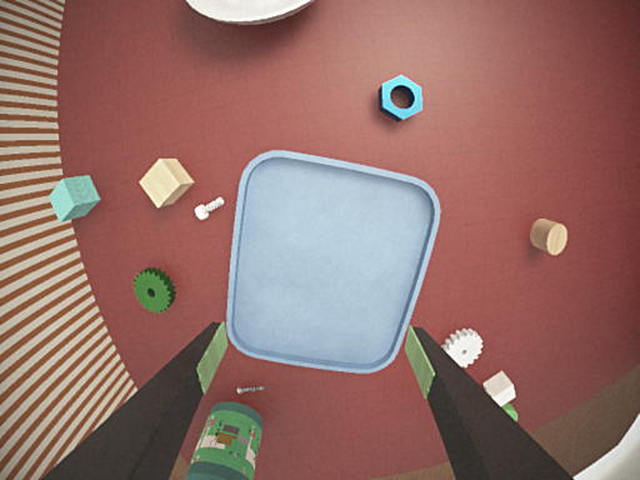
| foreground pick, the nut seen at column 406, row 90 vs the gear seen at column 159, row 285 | the nut |
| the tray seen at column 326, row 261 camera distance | 25 cm |
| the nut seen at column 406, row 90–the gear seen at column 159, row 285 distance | 28 cm |
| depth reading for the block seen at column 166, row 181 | 20 cm |
